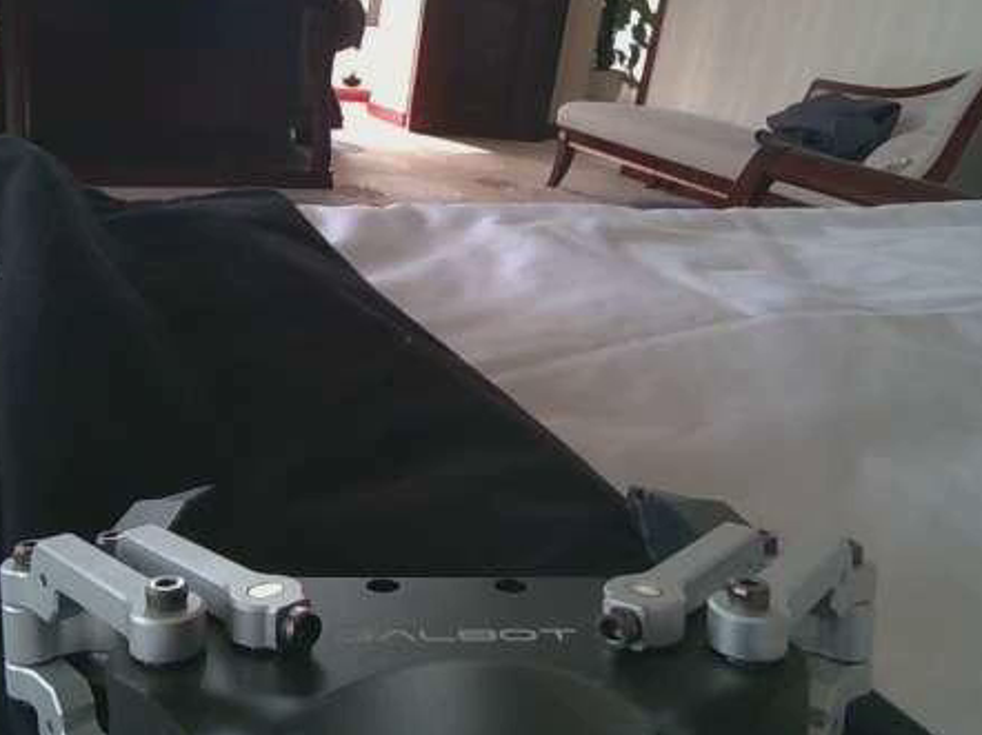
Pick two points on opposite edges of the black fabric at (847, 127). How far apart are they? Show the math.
True span ≈ 40.2 cm
Edges: (770, 118), (891, 133)
Apparent span = sqrt((891 - 770)^2 + (133 - 118)^2) = 122 px
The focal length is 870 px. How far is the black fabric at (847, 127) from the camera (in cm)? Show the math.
Distance = focal length * true span / apparent span = 870 * 40.2 / 122 = 286.7 cm
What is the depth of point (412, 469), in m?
0.258
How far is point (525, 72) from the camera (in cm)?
506.8
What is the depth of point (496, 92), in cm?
504.4
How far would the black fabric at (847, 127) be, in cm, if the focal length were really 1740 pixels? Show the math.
Distance = focal length * true span / apparent span = 1740 * 40.2 / 122 = 573.3 cm
